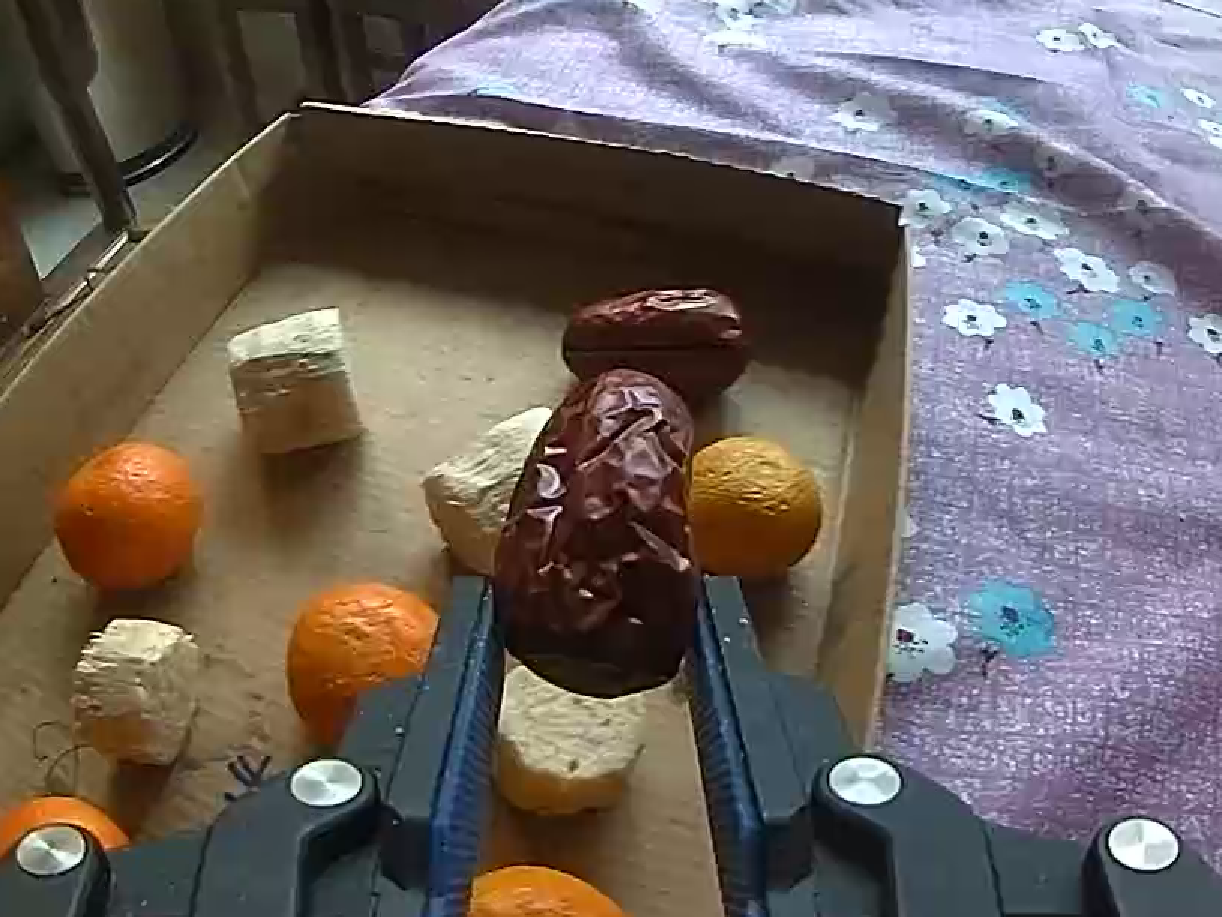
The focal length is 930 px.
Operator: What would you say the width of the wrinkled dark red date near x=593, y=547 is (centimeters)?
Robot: 2.4
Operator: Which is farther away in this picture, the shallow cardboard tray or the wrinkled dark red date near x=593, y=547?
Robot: shallow cardboard tray
